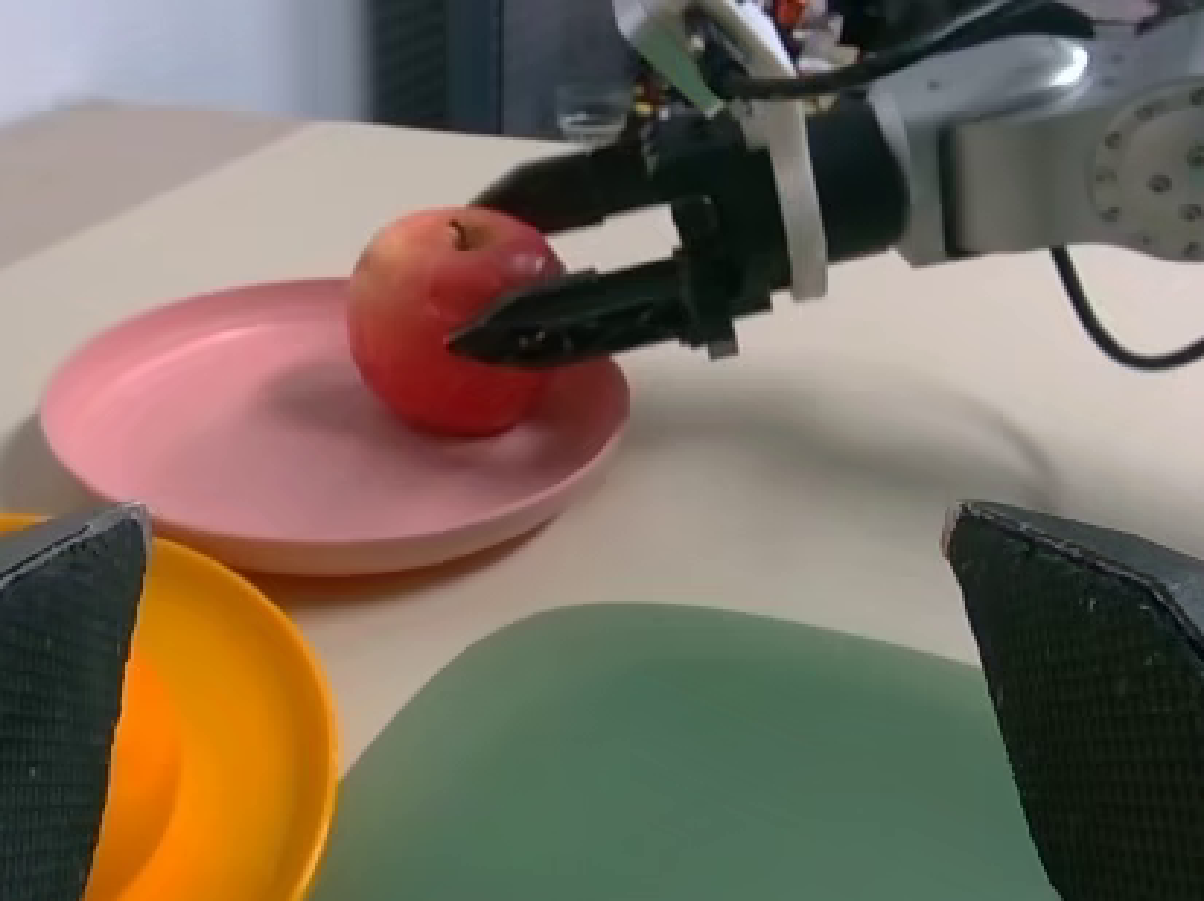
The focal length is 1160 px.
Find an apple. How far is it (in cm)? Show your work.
Location: (432, 269)
Edges: (437, 433), (462, 207)
Size in the image = √((462 − 437)² + (433 − 207)²) = 227 px
Real size ≈ 7.4 cm
Distance from the camera = focal length × real size / size in the image = 1160 × 7.4 / 227 = 37.8 cm
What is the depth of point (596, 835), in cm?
24.6
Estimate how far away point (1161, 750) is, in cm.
7.2
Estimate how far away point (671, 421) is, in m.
0.409
